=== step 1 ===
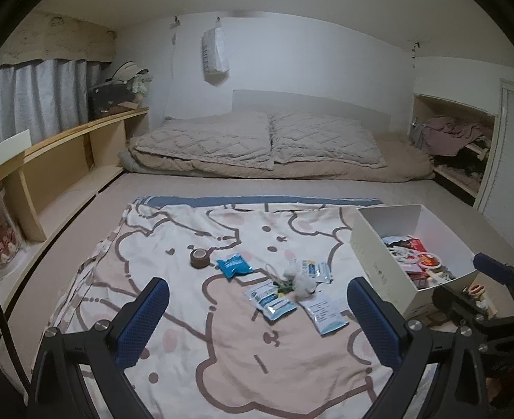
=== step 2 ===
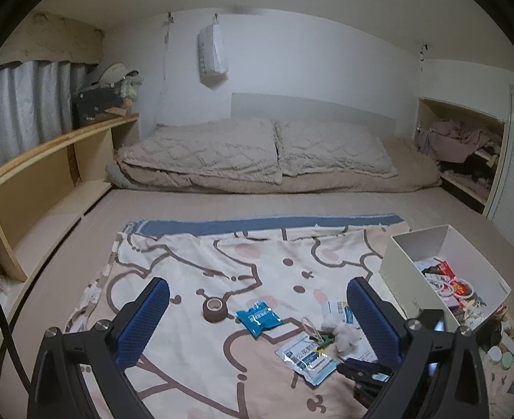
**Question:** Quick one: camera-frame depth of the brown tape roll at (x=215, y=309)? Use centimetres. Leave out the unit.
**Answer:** 35.3

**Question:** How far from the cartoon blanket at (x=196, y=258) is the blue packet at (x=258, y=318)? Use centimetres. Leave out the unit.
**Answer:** 21.5

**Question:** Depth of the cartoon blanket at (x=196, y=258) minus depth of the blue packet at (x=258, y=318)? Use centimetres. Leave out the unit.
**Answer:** 13.5

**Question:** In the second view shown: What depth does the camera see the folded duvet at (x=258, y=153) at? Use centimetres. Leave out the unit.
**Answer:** 90.8

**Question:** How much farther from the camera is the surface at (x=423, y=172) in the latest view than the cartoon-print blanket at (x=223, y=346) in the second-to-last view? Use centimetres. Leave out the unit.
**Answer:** 73.1

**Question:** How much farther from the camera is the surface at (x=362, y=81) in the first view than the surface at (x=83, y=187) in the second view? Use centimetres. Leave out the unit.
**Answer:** 39.5

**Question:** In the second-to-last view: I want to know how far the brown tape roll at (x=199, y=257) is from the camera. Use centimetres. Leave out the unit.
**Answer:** 46.5

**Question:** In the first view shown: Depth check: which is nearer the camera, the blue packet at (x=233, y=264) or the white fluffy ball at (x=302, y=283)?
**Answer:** white fluffy ball

